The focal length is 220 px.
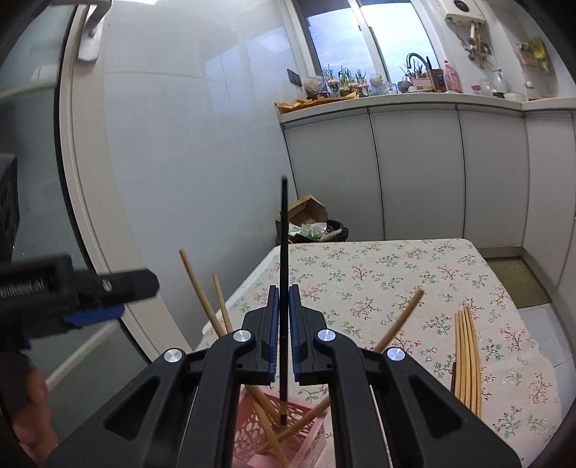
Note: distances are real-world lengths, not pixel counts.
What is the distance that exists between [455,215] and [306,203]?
689 mm

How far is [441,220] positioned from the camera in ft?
2.654

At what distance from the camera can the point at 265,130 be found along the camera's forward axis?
0.831m

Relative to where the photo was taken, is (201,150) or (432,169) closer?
(201,150)

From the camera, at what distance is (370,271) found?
1.519ft

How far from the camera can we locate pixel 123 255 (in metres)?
0.251

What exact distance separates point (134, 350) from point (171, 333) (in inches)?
3.03

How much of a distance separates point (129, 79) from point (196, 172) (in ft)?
1.051

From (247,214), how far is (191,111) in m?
0.380

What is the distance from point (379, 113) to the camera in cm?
75.0

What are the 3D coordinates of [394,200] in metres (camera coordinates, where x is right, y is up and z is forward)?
(0.484, 0.166, 0.879)

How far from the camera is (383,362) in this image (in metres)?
0.065

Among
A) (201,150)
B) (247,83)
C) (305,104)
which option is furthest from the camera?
(305,104)

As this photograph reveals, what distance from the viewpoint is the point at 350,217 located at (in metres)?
0.998

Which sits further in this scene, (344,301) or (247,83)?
(247,83)

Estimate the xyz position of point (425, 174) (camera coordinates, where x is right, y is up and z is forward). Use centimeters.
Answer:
(59.9, 27.1, 77.0)

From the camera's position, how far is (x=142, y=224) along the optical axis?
16.00 inches

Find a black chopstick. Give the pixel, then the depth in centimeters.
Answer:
(284, 252), 13.2 centimeters
